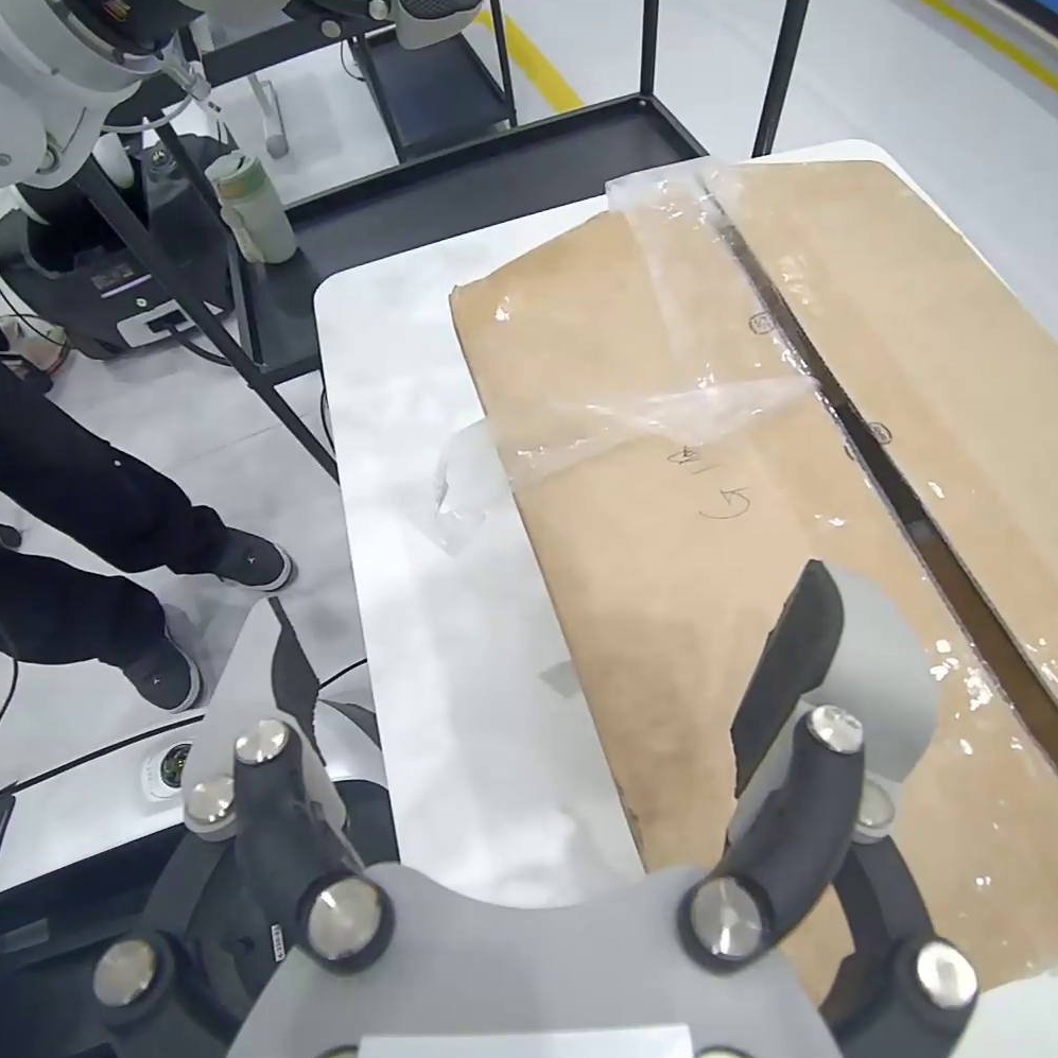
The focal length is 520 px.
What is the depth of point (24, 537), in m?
1.201
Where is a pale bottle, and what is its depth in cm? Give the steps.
Position in the image: (252, 212)
Edge pixels: (226, 223), (278, 196)
Apparent size = sqrt((278 - 226)^2 + (223 - 196)^2) = 59 px
Real size: about 8.5 cm
Depth = focal length * real size / apparent size = 520 * 8.5 / 59 = 74.9 cm
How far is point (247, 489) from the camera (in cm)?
116.6
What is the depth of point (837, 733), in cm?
7.2
